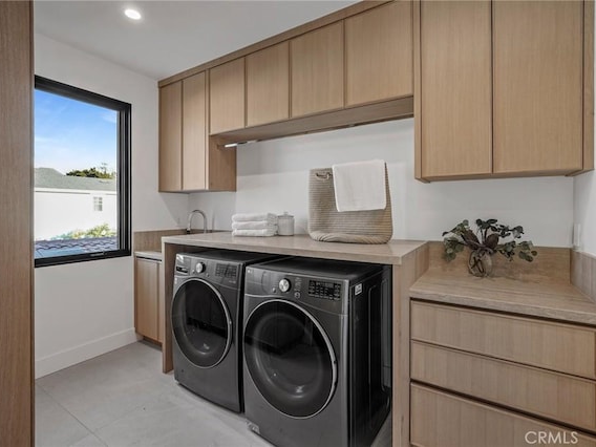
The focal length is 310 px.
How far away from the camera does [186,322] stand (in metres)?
2.09

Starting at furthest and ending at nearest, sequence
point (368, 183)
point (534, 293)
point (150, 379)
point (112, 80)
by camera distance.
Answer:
point (112, 80)
point (150, 379)
point (368, 183)
point (534, 293)

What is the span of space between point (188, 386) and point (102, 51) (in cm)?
261

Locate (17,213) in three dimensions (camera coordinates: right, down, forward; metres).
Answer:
(-0.73, -0.03, 0.82)

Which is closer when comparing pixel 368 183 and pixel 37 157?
pixel 368 183

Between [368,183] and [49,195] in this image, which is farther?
[49,195]

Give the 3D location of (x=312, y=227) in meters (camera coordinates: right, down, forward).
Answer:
(0.10, 0.03, 2.08)

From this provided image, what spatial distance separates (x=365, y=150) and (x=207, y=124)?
137 centimetres

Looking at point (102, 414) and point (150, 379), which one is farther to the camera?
point (150, 379)

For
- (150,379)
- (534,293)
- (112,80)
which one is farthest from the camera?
(112,80)

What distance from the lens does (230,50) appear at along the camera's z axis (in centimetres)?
241

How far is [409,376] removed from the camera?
144 centimetres

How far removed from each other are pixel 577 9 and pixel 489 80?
15.4 inches

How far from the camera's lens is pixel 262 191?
2.74m

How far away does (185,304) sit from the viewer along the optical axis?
6.86 feet

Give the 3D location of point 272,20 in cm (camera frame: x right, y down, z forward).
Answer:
(-16, -131, 201)

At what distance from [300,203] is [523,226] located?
4.87 feet

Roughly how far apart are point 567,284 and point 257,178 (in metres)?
2.22

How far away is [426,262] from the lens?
6.15ft

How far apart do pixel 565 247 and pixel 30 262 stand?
2.25m

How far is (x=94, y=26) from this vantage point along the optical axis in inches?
84.5

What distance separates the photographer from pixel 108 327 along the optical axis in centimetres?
272

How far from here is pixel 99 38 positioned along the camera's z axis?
2292 mm
